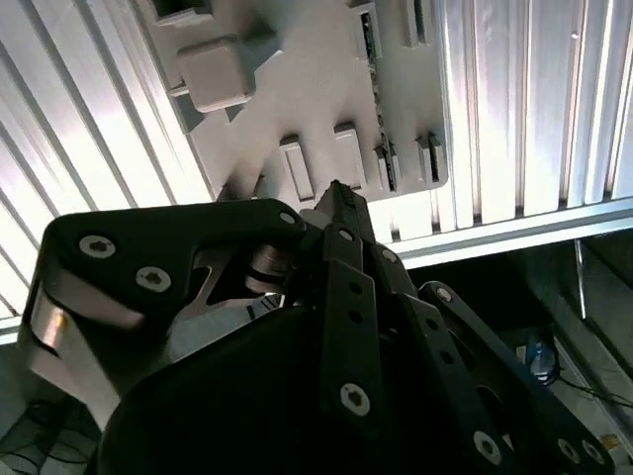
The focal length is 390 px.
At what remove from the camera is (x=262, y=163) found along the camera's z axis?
1.132 feet

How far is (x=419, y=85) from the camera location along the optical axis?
1.013ft

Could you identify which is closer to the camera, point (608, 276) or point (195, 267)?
point (195, 267)

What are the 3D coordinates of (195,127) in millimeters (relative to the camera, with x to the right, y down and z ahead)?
(-101, -90, 328)

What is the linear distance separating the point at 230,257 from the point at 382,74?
0.822 feet

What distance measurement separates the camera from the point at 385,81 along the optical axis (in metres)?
0.308

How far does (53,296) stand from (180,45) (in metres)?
0.279

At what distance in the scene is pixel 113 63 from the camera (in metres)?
0.310

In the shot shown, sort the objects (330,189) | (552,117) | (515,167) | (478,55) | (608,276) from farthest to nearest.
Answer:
(608,276) > (515,167) > (552,117) > (478,55) > (330,189)

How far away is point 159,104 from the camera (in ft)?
1.069

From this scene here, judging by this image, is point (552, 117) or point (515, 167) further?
point (515, 167)

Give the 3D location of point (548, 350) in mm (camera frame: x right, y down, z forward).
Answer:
(633, 316, 1053)

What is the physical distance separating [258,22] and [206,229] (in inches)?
9.80

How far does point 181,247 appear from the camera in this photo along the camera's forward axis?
0.282 ft

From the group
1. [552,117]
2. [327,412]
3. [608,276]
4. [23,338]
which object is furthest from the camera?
[608,276]

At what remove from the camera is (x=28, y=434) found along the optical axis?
171.0cm

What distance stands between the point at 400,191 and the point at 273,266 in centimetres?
26.3

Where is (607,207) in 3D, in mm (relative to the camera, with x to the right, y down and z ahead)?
(277, -26, 366)

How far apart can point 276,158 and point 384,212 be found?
0.374ft

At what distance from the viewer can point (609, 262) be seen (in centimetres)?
113.3

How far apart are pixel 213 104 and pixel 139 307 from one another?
138mm

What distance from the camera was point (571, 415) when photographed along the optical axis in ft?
0.304

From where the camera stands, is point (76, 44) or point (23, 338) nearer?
point (23, 338)
